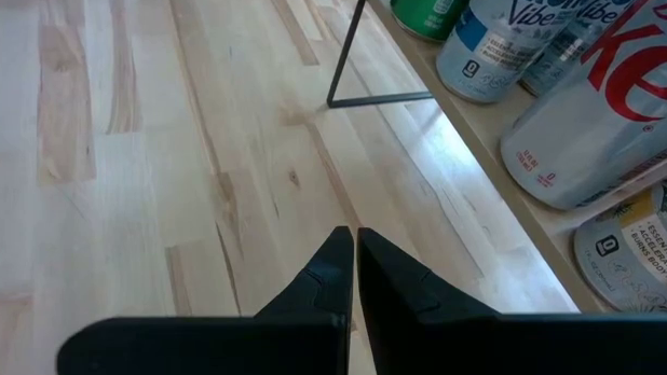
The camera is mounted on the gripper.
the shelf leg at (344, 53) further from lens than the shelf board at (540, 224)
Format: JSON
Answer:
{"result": true}
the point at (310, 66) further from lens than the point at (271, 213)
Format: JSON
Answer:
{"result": true}
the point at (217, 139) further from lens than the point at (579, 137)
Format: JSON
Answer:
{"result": true}
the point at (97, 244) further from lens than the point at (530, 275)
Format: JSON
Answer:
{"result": false}
